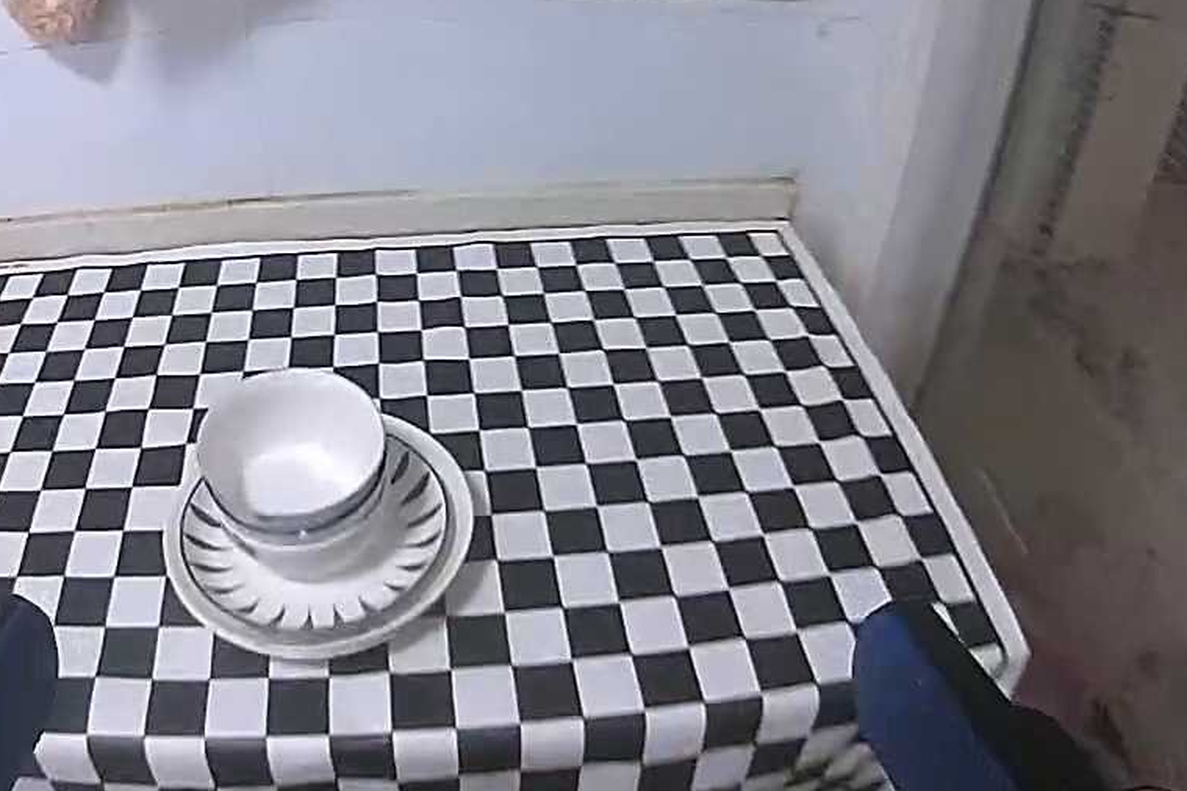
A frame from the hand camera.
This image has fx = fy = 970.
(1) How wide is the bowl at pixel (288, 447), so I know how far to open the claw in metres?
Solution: 0.113 metres
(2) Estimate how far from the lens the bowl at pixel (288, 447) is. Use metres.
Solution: 0.591 metres
